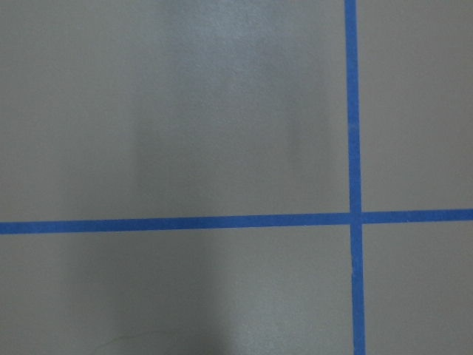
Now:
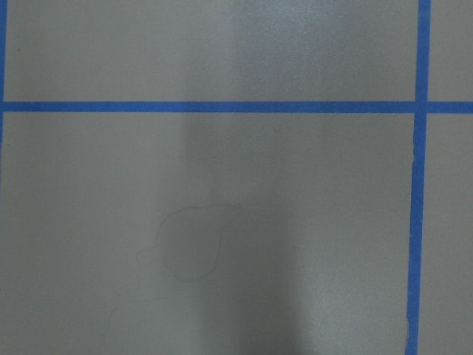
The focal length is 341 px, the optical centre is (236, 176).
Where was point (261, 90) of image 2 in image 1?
[196, 204]
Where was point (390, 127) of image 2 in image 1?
[328, 239]
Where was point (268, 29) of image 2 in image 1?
[200, 140]
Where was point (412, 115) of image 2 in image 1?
[348, 225]
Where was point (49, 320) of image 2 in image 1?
out of view
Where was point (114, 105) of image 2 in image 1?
[30, 225]
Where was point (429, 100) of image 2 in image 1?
[363, 210]
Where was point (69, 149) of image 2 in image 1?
out of view
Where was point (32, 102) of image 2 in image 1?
out of view
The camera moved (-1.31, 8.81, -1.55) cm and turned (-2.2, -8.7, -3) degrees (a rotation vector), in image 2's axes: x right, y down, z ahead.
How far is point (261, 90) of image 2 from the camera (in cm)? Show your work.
Same point in image 1: (196, 204)
Lens distortion: small
Without the rotation = (196, 204) rotated by (2.2, 8.7, 3) degrees = (247, 190)
Shift in y = 190 - 90 = 100 px
Pixels from centre = 190 - 176 = 14 px
Depth = (focal length * move down - pixels from centre * move ahead) / shift = (341 * 8.81 - 14 * (-1.55)) / 100 = (3004.21 - (-21.7)) / 100 = 3025.91 / 100 = 30.3 cm
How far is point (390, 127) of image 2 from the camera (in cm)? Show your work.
Same point in image 1: (328, 239)
Lens distortion: small
Without the rotation = (328, 239) rotated by (2.2, 8.7, 3) degrees = (382, 235)
Shift in y = 235 - 127 = 108 px
Pixels from centre = 235 - 176 = 59 px
Depth = (focal length * move down - pixels from centre * move ahead) / shift = (341 * 8.81 - 59 * (-1.55)) / 108 = (3004.21 - (-91.45)) / 108 = 3095.66 / 108 = 28.7 cm
